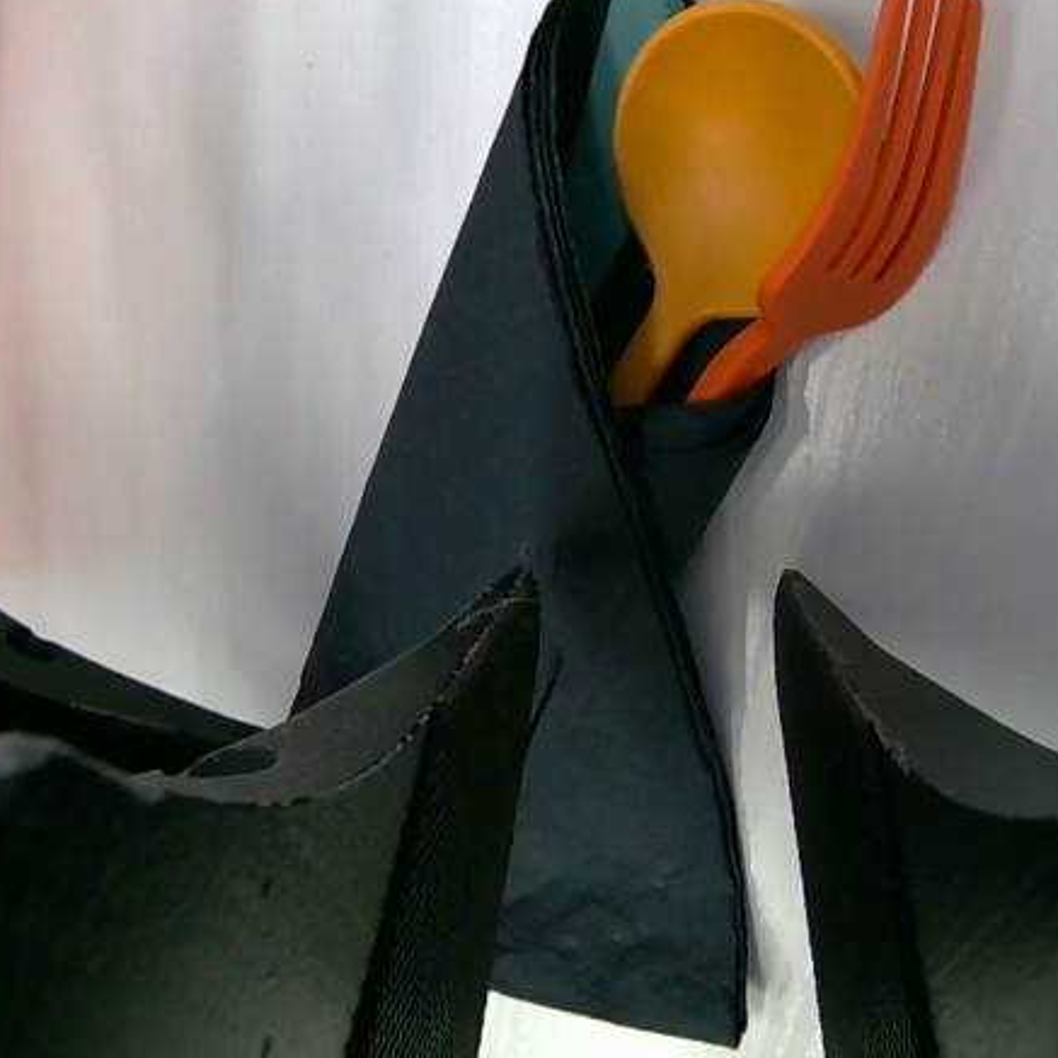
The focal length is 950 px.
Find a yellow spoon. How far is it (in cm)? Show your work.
Pixel: (742, 90)
Opposite edges: (671, 363), (761, 2)
Span in pixels = sqrt((761 - 671)^2 + (363 - 2)^2) = 372 px
Real span ≈ 5.2 cm
Depth = focal length * real span / span in pixels = 950 * 5.2 / 372 = 13.3 cm
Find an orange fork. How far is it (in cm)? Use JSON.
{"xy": [870, 236], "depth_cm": 12.1}
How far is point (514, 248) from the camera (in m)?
0.151
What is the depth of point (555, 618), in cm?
16.9
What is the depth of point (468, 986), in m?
0.098
